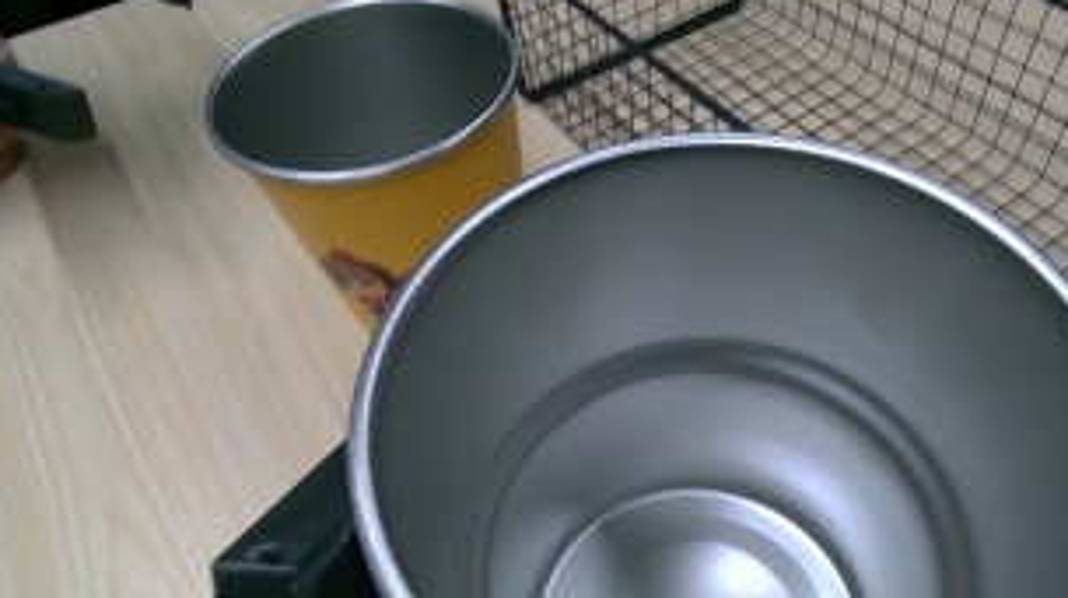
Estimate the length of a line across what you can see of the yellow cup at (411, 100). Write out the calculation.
Actual size ~ 8.2 cm
Endpoints: (278, 209), (500, 28)
Size in pixels = sqrt((500 - 278)**2 + (209 - 28)**2) = 286 px
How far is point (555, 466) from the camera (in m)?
0.111
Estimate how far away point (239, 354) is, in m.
0.301
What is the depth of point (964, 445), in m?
0.093
